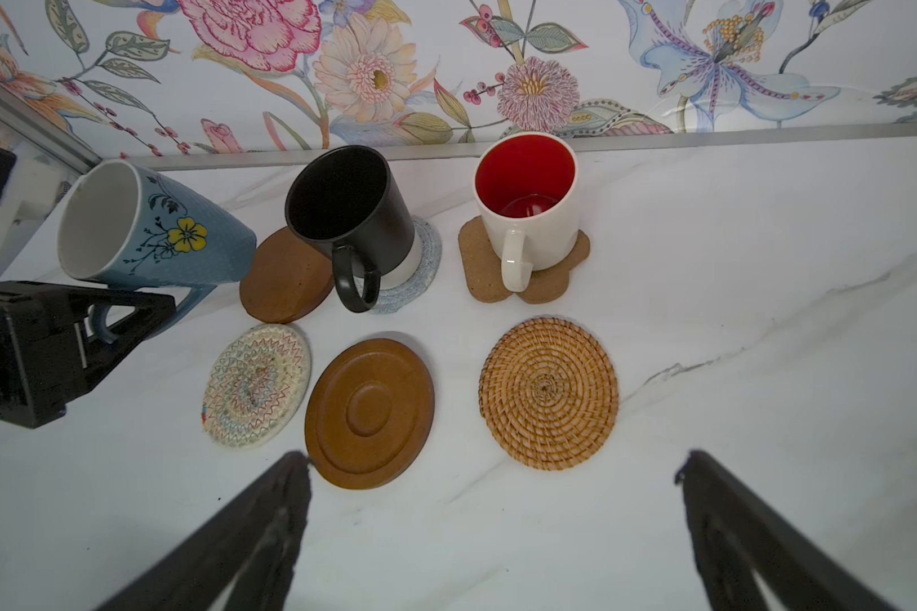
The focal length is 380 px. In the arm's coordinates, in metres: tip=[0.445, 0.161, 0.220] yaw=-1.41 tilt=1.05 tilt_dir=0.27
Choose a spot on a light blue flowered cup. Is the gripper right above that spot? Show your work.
Light blue flowered cup: pixel (158, 230)
Spot straight below the gripper: (548, 508)
Gap right in the picture ≈ -0.243 m
Gap up in the picture ≈ 0.145 m
Picture right, in the arm's axes = (cos(yaw), sin(yaw)) = (cos(-1.41), sin(-1.41)) = (0.160, -0.987)
Picture up, in the arm's axes = (-sin(yaw), cos(yaw)) = (0.987, 0.160)
Move = gap right × picture right + gap up × picture up = -0.243 × (0.160, -0.987) + 0.145 × (0.987, 0.160) = (0.104, 0.263) m
Target = tip + move = (0.445, 0.161) + (0.104, 0.263) = (0.549, 0.424) m
Length of the move = √(0.104² + 0.263²) = 0.283 m
Lined up (within 0.02 m)? 0.283 ≥ 0.02, so no
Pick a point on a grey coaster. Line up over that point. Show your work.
Grey coaster: pixel (426, 265)
Spot straight below the gripper: (548, 508)
Gap right in the picture ≈ -0.105 m
Gap up in the picture ≈ 0.190 m
Picture right, in the arm's axes = (cos(yaw), sin(yaw)) = (cos(-1.41), sin(-1.41)) = (0.160, -0.987)
Picture up, in the arm's axes = (-sin(yaw), cos(yaw)) = (0.987, 0.160)
Move = gap right × picture right + gap up × picture up = -0.105 × (0.160, -0.987) + 0.190 × (0.987, 0.160) = (0.171, 0.134) m
Target = tip + move = (0.445, 0.161) + (0.171, 0.134) = (0.616, 0.295) m
Length of the move = √(0.171² + 0.134²) = 0.217 m
Already lined up (within 0.02 m)? 0.217 ≥ 0.02, so no
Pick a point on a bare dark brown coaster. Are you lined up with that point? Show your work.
Bare dark brown coaster: pixel (285, 276)
Spot straight below the gripper: (548, 508)
Gap right in the picture ≈ -0.253 m
Gap up in the picture ≈ 0.188 m
Picture right, in the arm's axes = (cos(yaw), sin(yaw)) = (cos(-1.41), sin(-1.41)) = (0.160, -0.987)
Picture up, in the arm's axes = (-sin(yaw), cos(yaw)) = (0.987, 0.160)
Move = gap right × picture right + gap up × picture up = -0.253 × (0.160, -0.987) + 0.188 × (0.987, 0.160) = (0.145, 0.280) m
Target = tip + move = (0.445, 0.161) + (0.145, 0.280) = (0.590, 0.441) m
Length of the move = √(0.145² + 0.280²) = 0.315 m
Lined up (within 0.02 m)? 0.315 ≥ 0.02, so no
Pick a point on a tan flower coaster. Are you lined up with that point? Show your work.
Tan flower coaster: pixel (480, 271)
Spot straight below the gripper: (548, 508)
Gap right in the picture ≈ -0.050 m
Gap up in the picture ≈ 0.178 m
Picture right, in the arm's axes = (cos(yaw), sin(yaw)) = (cos(-1.41), sin(-1.41)) = (0.160, -0.987)
Picture up, in the arm's axes = (-sin(yaw), cos(yaw)) = (0.987, 0.160)
Move = gap right × picture right + gap up × picture up = -0.050 × (0.160, -0.987) + 0.178 × (0.987, 0.160) = (0.168, 0.078) m
Target = tip + move = (0.445, 0.161) + (0.168, 0.078) = (0.613, 0.239) m
Length of the move = √(0.168² + 0.078²) = 0.185 m
Lined up (within 0.02 m)? 0.185 ≥ 0.02, so no
